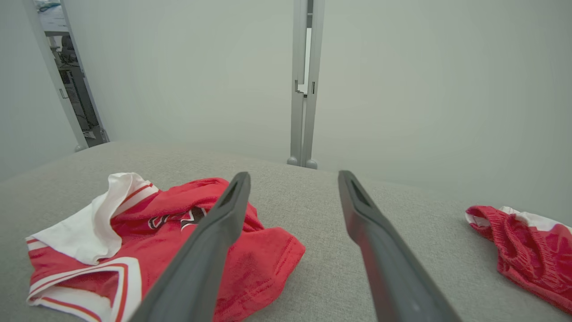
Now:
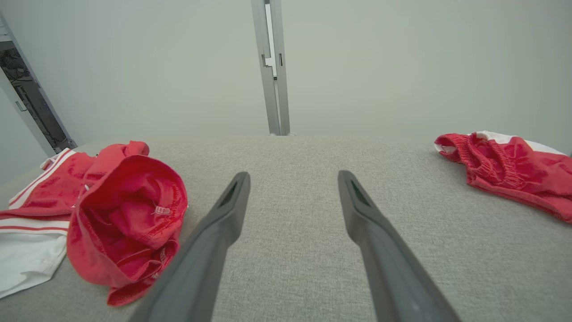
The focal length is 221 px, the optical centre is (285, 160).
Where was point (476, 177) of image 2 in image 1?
[509, 267]
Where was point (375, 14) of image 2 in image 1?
[418, 56]
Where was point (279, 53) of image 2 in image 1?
[313, 82]
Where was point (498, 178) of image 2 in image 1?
[535, 274]
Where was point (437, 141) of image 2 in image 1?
[468, 211]
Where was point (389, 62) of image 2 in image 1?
[426, 106]
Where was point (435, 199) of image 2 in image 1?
[459, 286]
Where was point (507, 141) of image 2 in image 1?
[550, 228]
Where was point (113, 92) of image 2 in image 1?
[149, 93]
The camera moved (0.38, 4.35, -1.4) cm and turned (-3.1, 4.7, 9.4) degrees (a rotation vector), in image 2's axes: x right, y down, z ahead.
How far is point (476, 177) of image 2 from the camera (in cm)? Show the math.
Same point in image 1: (509, 267)
Lens distortion: too large to triangulate
Estimated depth ≈ 26.6 cm
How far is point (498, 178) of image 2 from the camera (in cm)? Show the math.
Same point in image 1: (535, 274)
Lens distortion: too large to triangulate
Estimated depth ≈ 25.5 cm
